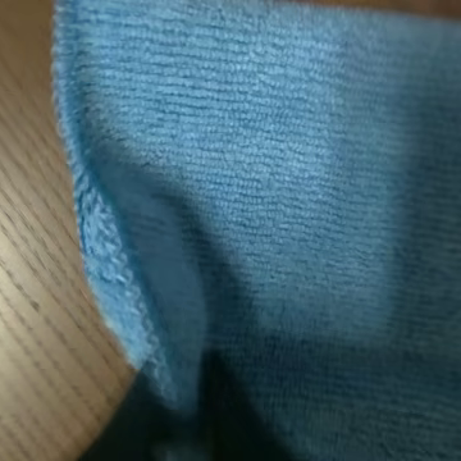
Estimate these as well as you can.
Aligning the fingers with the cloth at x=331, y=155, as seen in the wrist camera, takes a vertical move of 0.044m up.
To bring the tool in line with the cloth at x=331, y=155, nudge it right.
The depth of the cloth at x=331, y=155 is 0.104m.
